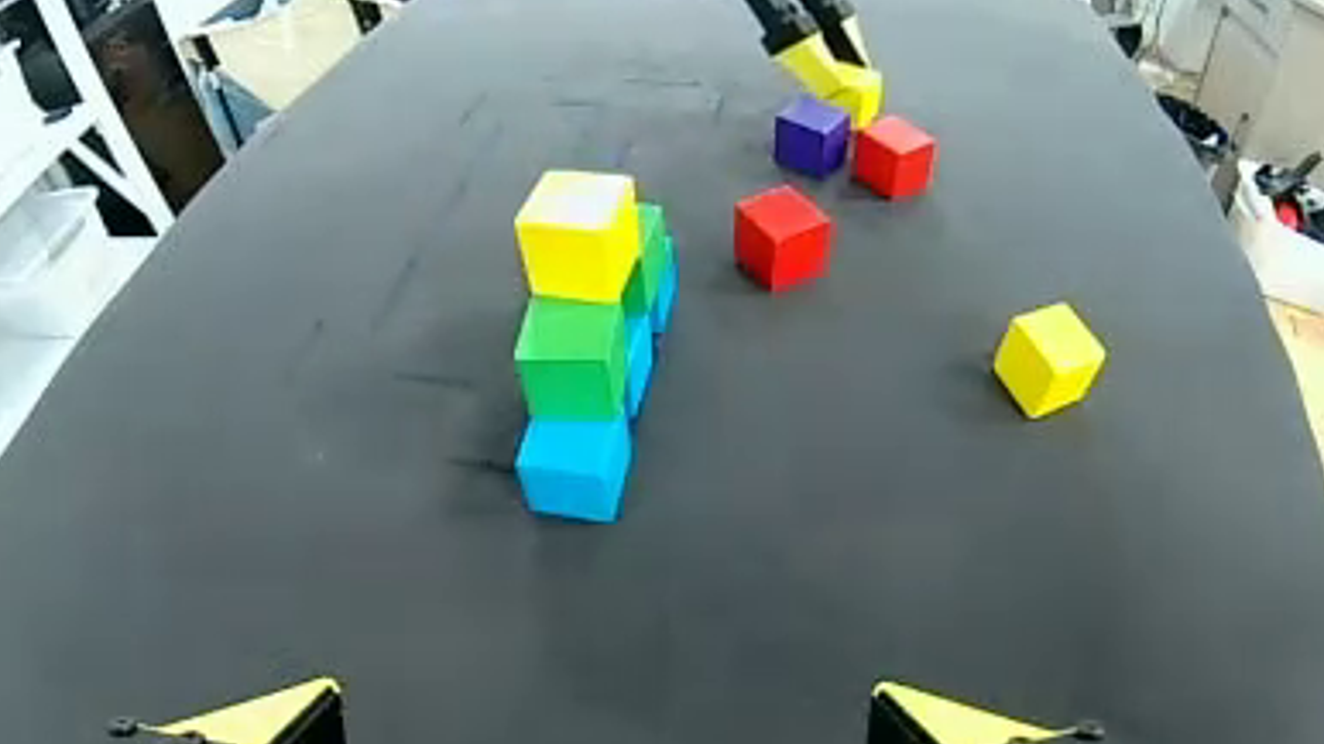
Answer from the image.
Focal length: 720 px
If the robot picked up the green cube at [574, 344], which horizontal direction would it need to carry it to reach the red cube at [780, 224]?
right
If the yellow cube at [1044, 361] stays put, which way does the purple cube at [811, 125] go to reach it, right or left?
right
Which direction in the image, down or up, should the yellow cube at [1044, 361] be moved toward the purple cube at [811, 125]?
up
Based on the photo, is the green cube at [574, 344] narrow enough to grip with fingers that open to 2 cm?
No.
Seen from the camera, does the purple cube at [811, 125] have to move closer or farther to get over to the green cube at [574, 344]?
closer
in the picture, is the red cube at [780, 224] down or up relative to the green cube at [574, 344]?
up
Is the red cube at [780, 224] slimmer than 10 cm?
Yes.
